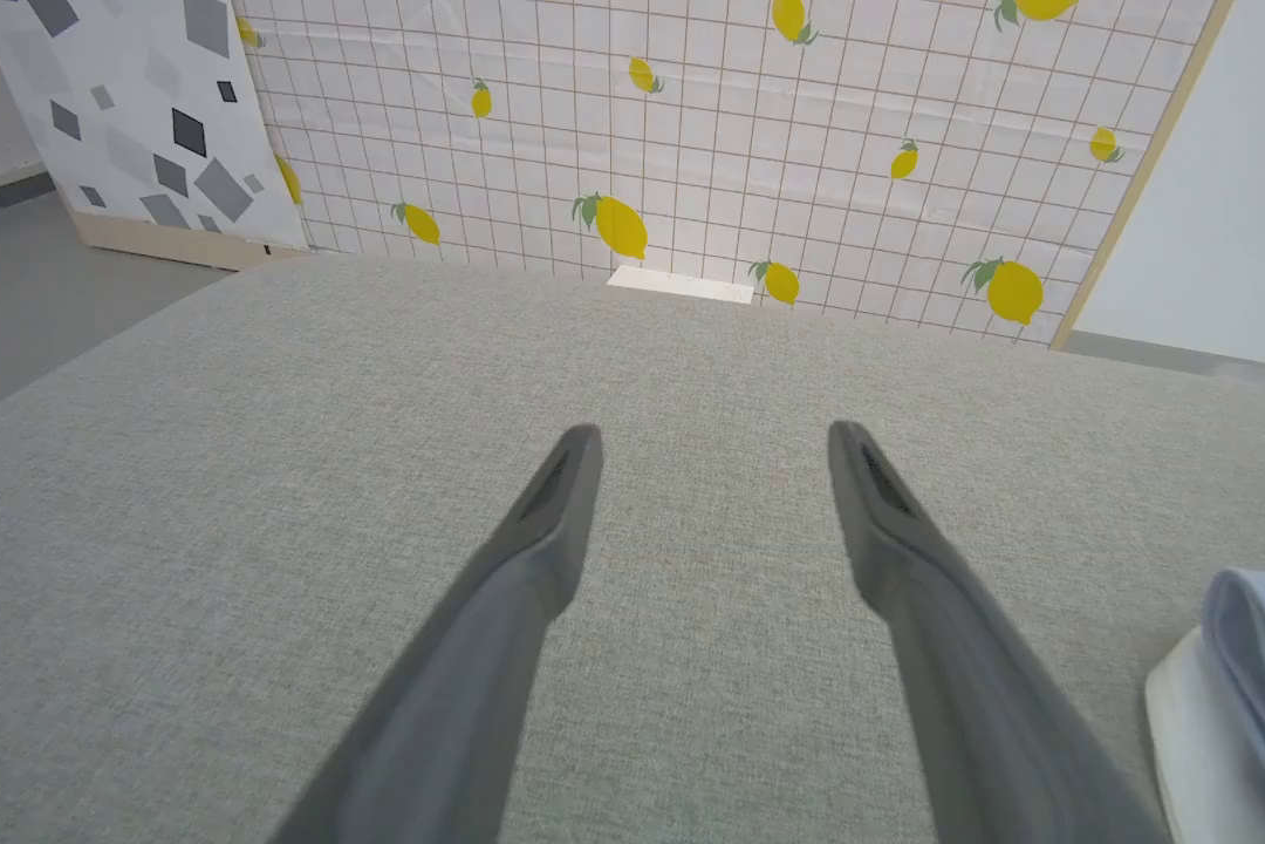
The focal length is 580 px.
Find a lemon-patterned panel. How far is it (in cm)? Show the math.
Pixel: (706, 140)
Opposite edges: (294, 172), (1141, 172)
Span in pixels = 1141 - 294 = 847 px
Actual span ≈ 119.2 cm
Distance = focal length × actual span / span in pixels = 580 × 119.2 / 847 = 81.6 cm
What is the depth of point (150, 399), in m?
0.27
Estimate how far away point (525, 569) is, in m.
0.08
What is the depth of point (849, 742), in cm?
16.9
